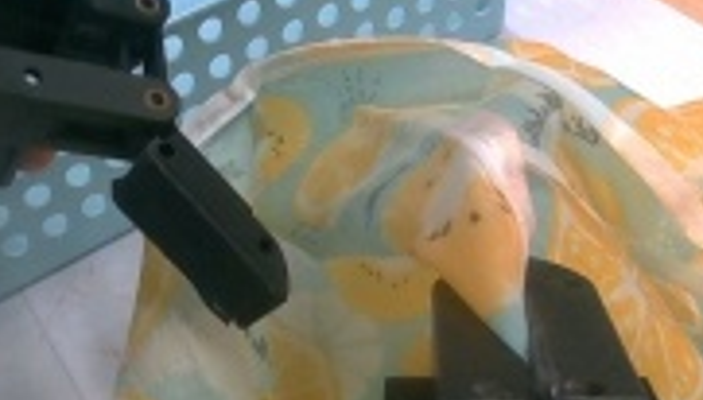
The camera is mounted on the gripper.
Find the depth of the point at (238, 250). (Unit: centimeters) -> It's 16.6 centimeters away.
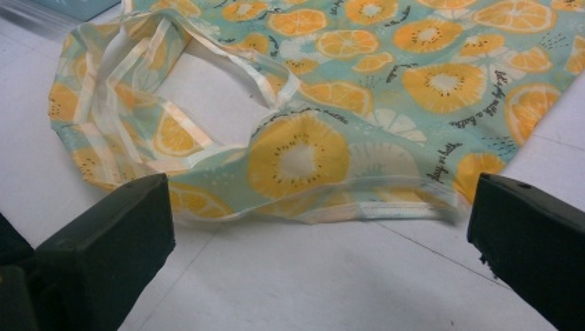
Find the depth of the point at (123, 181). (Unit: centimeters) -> It's 15.7 centimeters away.
